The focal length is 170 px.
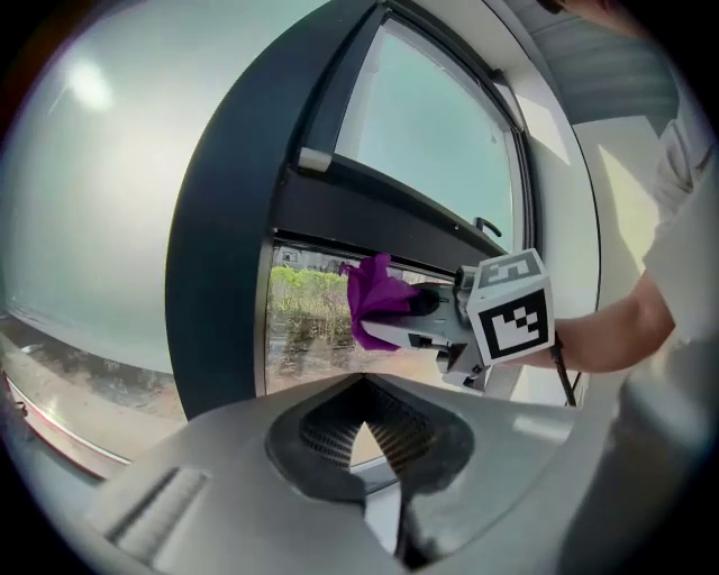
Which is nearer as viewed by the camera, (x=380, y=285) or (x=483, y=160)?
(x=380, y=285)

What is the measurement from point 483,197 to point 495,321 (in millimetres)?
483

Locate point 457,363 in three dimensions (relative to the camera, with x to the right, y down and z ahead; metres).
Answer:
(0.094, 0.071, 0.142)

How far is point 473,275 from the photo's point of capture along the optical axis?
0.16 meters

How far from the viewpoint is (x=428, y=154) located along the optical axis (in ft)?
0.97

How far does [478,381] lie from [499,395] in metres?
0.69

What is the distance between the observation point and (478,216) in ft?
1.26

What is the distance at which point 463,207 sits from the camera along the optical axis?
1.162ft

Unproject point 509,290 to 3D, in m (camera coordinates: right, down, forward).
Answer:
(0.106, 0.001, 0.097)

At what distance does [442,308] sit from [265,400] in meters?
0.17

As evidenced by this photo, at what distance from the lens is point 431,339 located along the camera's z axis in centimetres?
16.0

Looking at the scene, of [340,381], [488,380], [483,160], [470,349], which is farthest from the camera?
[488,380]

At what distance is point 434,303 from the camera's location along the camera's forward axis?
178 millimetres

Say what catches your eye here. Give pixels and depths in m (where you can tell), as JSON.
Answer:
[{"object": "clear pane", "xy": [310, 327]}, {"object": "bunched purple cloth", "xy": [380, 300], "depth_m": 0.177}]

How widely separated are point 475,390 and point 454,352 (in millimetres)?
101

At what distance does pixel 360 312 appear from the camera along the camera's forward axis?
0.18 meters

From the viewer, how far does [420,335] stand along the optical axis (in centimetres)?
16.0
